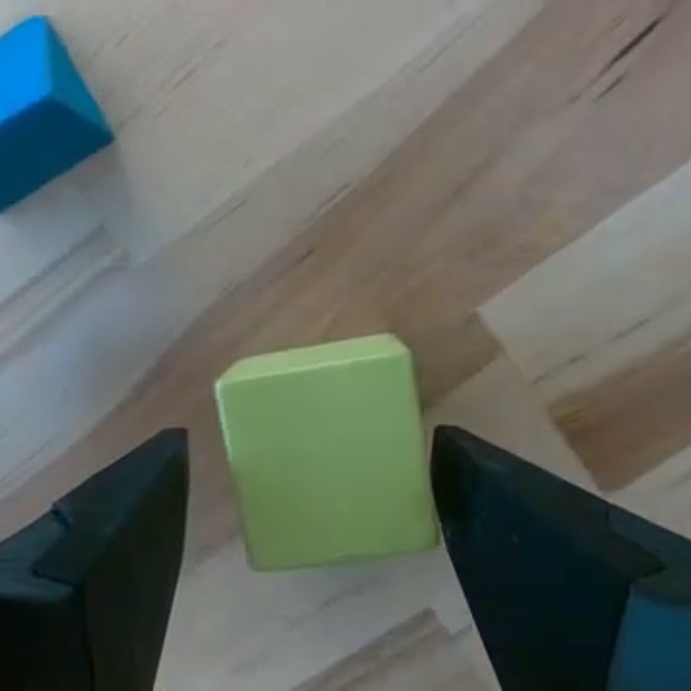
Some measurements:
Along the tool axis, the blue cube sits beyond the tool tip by 0.6 cm.
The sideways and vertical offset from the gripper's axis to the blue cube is 4.9 cm to the left and 5.5 cm up.
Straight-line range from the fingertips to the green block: 2.0 cm.
